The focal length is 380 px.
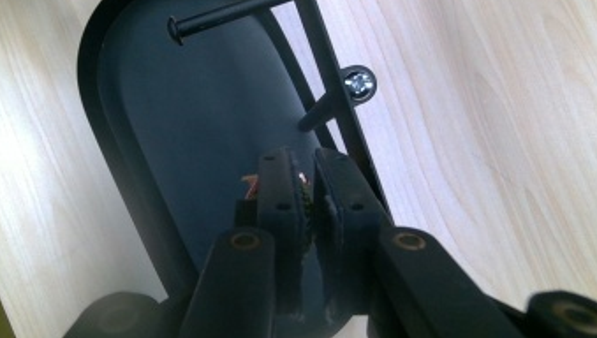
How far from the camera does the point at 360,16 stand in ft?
0.978

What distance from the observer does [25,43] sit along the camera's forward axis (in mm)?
279

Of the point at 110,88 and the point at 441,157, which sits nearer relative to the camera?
the point at 110,88

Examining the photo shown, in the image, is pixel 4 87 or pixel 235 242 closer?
pixel 235 242

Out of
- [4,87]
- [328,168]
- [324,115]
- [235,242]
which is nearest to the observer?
[235,242]

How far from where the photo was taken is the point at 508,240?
0.318 meters

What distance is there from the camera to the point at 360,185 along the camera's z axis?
8.7 cm

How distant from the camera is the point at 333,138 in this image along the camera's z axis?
0.298 metres

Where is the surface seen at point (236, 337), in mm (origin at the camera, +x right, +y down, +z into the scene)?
(-8, 22, 49)

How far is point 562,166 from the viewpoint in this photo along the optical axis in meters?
0.317

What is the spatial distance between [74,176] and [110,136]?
1.73 inches

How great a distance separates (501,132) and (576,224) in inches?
3.74

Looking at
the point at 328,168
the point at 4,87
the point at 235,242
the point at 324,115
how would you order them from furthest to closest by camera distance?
1. the point at 4,87
2. the point at 324,115
3. the point at 328,168
4. the point at 235,242

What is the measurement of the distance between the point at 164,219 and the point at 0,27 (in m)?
0.198

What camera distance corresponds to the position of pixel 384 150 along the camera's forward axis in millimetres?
306

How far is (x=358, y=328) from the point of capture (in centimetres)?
31.4

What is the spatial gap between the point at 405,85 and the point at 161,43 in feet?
0.634

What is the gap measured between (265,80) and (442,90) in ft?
0.457

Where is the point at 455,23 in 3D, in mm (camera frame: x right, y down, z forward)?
(122, -113, 304)

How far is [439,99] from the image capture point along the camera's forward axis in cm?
30.7

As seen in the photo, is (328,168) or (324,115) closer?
(328,168)

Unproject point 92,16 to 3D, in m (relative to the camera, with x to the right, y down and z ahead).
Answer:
(-0.145, -0.108, 0.255)

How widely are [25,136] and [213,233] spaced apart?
16.7cm
